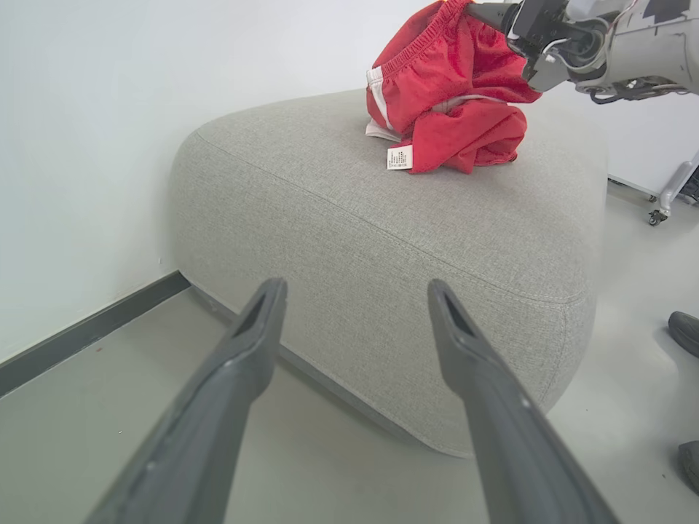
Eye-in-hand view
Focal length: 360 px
<question>Would you say point <330, 189> sits under 0.7 meters away from the camera? True or false?</question>
<answer>true</answer>
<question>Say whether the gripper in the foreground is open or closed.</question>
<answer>The gripper in the foreground is open.</answer>
<question>How far would I have to move to get from the grey seat at <395, 233> to point <46, 354> in a straight line in m? Roughly is fine. Just the number.</question>
<answer>0.54</answer>
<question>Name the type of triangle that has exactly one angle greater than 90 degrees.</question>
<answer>It is called an obtuse triangle.</answer>
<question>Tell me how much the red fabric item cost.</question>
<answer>I can't tell its price from the photo.</answer>
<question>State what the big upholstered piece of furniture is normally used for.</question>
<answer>It is normally used for sitting on.</answer>
